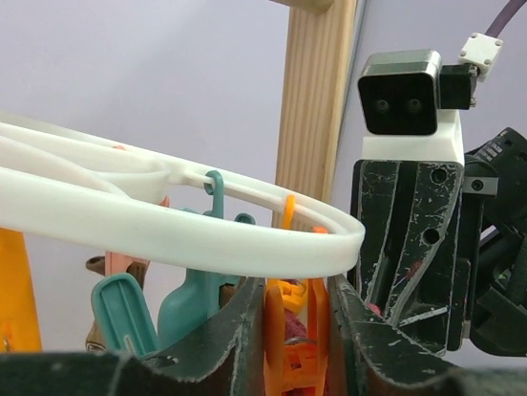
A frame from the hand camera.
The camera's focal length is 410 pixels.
If the arm must approach the orange clip at [297, 358] from the side without crossing over the teal clip at [116, 296] in the image, should it come from the left or right?
Right

Putting the orange clip at [297, 358] and the teal clip at [116, 296] in a lunchbox without changing their sideways order in the image, on which side does the teal clip at [116, 296] end up: right or left?
Left

